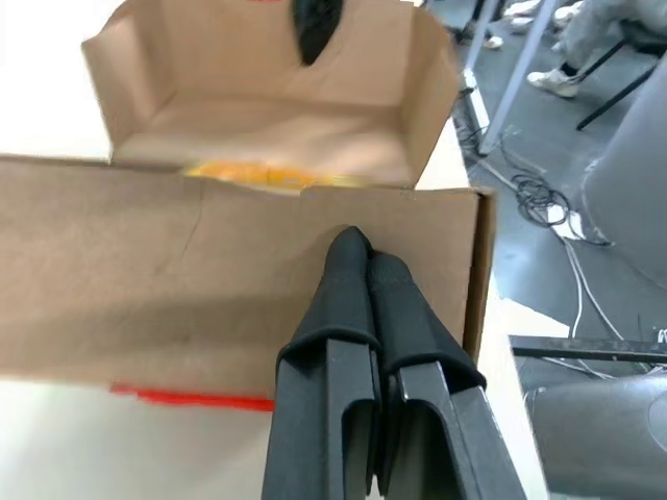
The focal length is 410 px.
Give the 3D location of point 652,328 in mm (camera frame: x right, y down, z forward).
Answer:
(809, 193, 1018)

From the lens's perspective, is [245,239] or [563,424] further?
[563,424]

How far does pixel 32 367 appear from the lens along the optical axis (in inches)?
4.72

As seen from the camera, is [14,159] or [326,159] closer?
[14,159]

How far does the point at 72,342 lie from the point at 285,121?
0.226 m

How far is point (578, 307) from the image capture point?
1055mm

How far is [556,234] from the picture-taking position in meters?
1.232

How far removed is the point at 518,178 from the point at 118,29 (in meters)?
1.412

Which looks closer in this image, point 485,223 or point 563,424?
point 485,223

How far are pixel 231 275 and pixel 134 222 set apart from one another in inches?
1.27

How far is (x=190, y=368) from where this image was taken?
0.113 m

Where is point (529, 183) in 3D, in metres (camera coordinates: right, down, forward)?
(0.676, -0.235, 1.393)

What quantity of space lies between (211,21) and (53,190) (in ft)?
0.692

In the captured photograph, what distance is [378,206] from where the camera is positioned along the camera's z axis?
0.369 ft

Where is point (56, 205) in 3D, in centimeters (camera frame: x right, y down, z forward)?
(-8.0, -1.4, 11.8)

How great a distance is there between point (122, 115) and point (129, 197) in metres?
0.179

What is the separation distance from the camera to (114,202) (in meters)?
0.117

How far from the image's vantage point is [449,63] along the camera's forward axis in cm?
21.4

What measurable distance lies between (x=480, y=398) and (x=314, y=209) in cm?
6.7

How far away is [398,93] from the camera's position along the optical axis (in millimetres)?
306

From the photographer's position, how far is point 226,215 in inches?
4.49
